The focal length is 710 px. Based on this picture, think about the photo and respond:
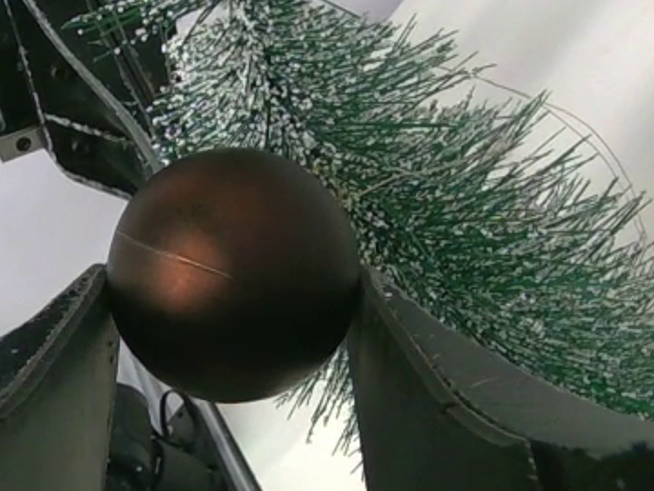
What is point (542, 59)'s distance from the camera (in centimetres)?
59.1

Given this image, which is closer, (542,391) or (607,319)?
(542,391)

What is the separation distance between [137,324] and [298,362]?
4.3cm

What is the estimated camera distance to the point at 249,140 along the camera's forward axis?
0.574 ft

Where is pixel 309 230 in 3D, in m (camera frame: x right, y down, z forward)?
(-0.003, -0.003, 0.126)

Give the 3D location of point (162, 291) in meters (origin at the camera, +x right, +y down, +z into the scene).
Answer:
(-0.028, 0.008, 0.120)

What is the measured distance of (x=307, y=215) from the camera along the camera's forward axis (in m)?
0.127

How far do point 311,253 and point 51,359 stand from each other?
50 mm

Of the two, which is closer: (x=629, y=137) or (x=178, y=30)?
(x=178, y=30)

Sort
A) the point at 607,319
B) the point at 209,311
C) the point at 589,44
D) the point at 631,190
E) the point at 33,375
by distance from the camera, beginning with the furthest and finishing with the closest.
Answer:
the point at 589,44, the point at 631,190, the point at 607,319, the point at 209,311, the point at 33,375

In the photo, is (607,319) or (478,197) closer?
(478,197)

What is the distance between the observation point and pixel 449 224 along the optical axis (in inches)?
7.54

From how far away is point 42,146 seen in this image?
0.266m

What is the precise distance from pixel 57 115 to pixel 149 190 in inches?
5.52

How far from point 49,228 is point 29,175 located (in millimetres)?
68

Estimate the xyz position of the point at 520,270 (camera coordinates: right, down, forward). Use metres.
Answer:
(0.052, 0.006, 0.201)

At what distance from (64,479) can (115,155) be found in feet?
0.756

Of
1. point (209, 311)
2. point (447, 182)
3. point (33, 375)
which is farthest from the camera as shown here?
point (447, 182)

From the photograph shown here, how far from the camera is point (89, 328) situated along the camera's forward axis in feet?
0.371

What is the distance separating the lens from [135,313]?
124 millimetres

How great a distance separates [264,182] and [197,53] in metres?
0.057

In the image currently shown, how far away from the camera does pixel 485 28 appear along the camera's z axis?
0.663 metres

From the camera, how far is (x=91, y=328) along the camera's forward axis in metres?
0.115
